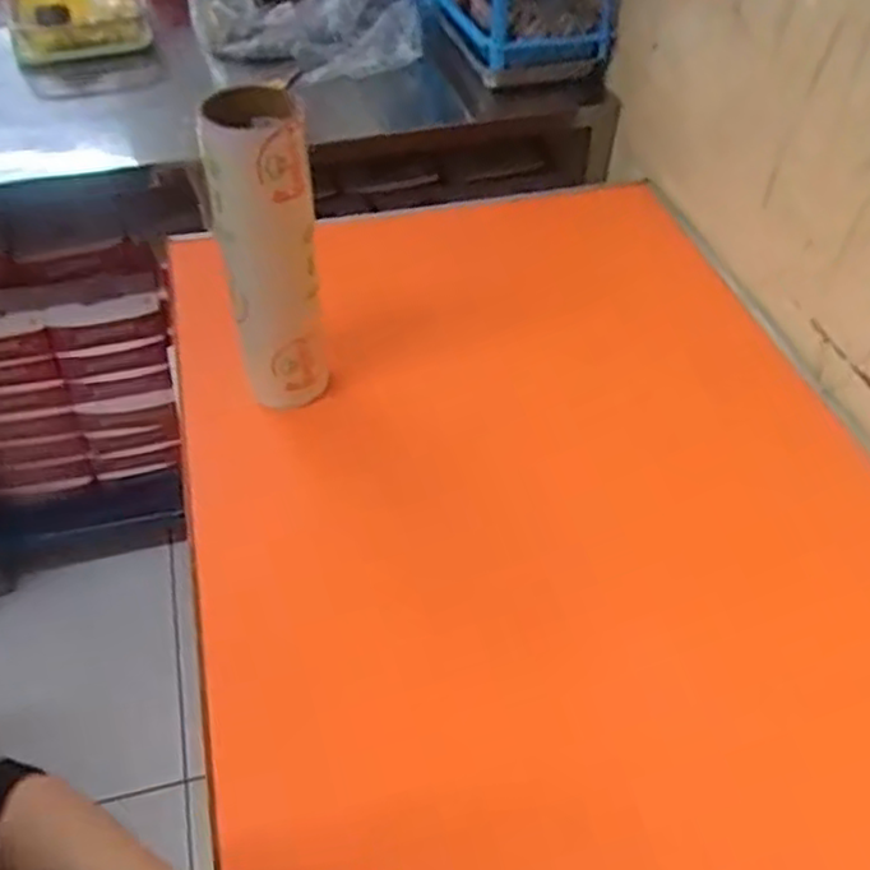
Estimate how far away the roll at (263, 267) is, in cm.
80.4
